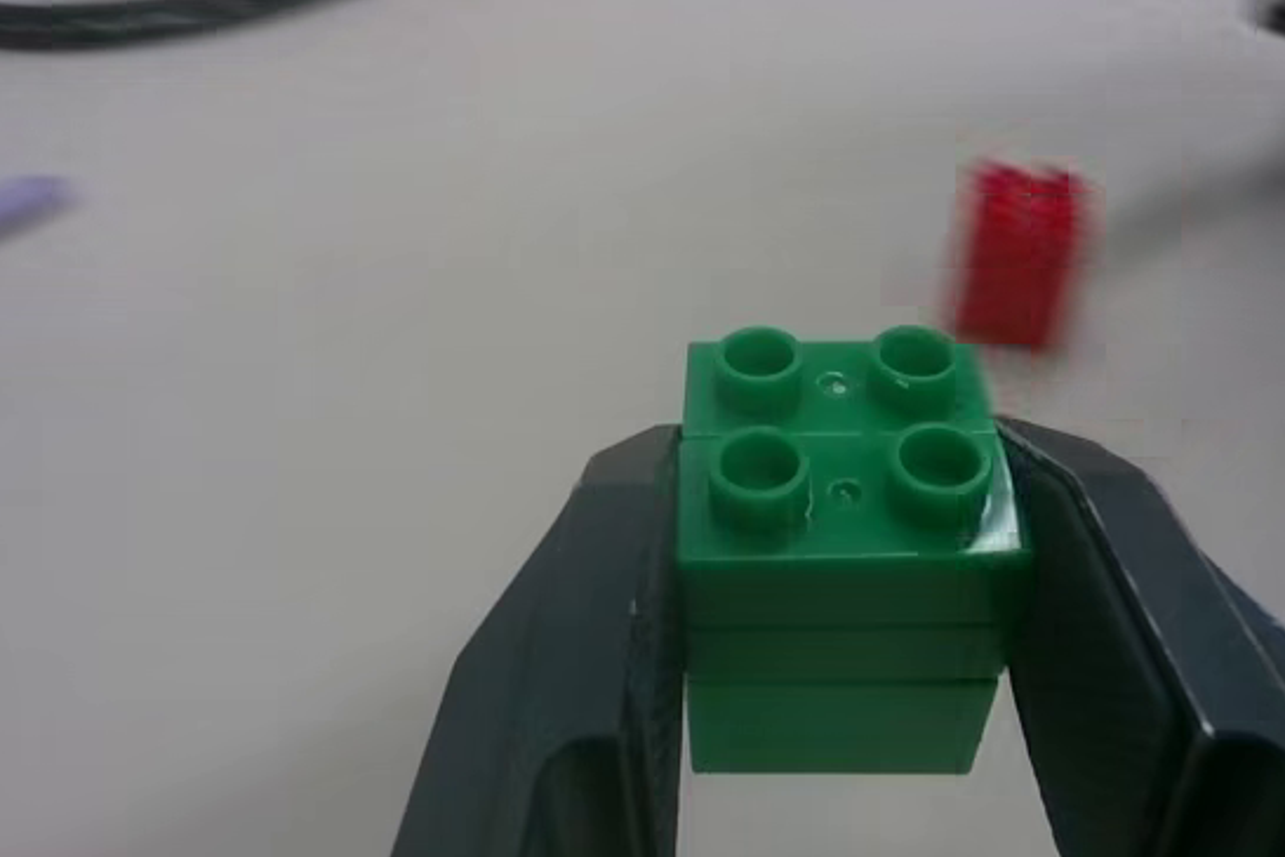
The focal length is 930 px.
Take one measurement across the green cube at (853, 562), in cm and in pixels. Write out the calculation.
True span ≈ 4.4 cm
Opposite edges: (853, 340), (853, 773)
Span in pixels = 773 - 340 = 433 px
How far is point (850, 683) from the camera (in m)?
0.09
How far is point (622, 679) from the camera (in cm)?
5.9
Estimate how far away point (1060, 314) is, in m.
0.24
